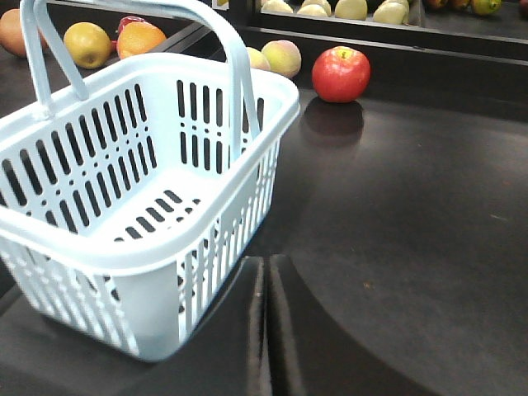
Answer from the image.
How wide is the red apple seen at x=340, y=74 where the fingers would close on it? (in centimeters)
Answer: ~9.8 cm
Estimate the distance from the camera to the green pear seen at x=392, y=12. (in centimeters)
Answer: ~97.3 cm
